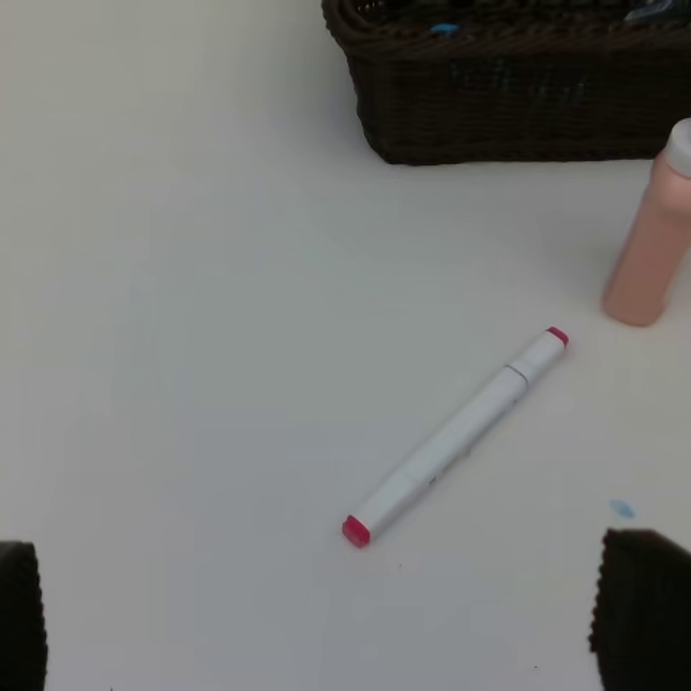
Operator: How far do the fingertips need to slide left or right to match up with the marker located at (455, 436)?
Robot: 7.6 cm to the right.
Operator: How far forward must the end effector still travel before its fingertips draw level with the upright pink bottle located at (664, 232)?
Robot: About 30.5 cm.
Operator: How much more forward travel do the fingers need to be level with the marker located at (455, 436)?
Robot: About 26.7 cm.
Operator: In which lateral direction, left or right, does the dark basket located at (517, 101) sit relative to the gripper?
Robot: Right.
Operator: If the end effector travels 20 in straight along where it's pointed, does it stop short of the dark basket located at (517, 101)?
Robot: Nope.
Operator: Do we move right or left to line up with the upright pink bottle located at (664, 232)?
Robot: Right.
